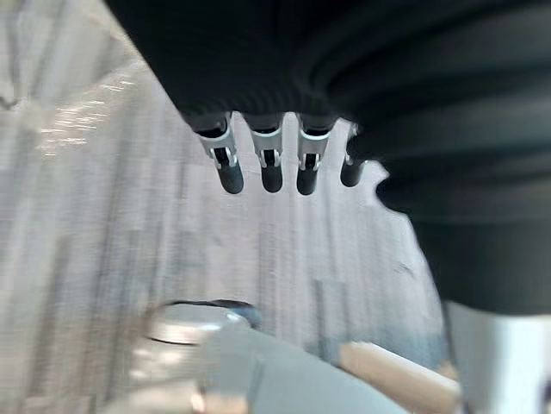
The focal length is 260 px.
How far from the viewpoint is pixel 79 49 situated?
2.165 ft

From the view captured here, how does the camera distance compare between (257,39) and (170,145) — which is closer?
(257,39)

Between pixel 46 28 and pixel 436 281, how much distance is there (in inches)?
39.37

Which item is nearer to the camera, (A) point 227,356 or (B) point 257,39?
(B) point 257,39

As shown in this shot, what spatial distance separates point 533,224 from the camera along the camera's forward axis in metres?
0.056

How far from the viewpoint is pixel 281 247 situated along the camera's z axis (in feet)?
2.124

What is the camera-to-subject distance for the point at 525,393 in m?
0.075

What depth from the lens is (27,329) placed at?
1.523 ft

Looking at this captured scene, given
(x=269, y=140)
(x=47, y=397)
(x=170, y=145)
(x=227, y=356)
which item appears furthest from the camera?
(x=170, y=145)

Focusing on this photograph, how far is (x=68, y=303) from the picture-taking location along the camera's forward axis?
0.494m

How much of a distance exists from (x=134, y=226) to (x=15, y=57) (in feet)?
1.667

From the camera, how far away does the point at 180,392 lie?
23.9cm

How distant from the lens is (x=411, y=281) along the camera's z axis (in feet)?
2.391

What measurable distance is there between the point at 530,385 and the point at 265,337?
24.9 cm

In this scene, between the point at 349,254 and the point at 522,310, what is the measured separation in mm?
649

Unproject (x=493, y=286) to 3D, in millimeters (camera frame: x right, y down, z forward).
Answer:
(53, 18, 65)

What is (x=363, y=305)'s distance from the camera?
2.164 ft

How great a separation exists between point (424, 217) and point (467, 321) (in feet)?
0.111

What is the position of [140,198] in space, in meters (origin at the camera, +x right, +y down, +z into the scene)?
(-0.320, -0.036, 0.589)

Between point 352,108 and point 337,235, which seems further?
point 337,235

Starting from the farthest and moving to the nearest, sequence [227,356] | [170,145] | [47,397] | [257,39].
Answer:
[170,145] > [47,397] > [227,356] > [257,39]

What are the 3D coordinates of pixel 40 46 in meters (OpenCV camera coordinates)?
(-0.597, -0.415, 0.632)
